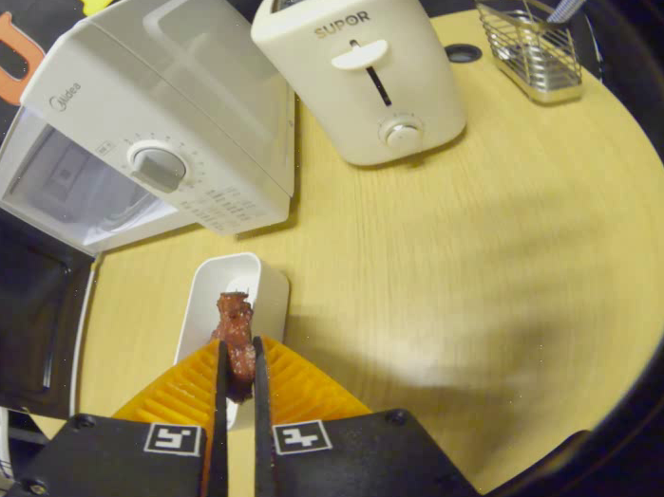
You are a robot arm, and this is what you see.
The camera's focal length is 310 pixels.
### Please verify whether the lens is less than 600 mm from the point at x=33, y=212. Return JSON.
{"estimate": true}

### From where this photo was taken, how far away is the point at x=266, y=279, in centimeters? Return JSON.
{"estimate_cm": 20.9}

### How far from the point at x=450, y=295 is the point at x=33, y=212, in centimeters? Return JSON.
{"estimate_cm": 56.2}

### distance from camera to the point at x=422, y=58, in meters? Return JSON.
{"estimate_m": 0.163}

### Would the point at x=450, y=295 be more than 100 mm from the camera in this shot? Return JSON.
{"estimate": true}

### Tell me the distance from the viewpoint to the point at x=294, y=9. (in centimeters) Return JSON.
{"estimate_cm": 14.6}

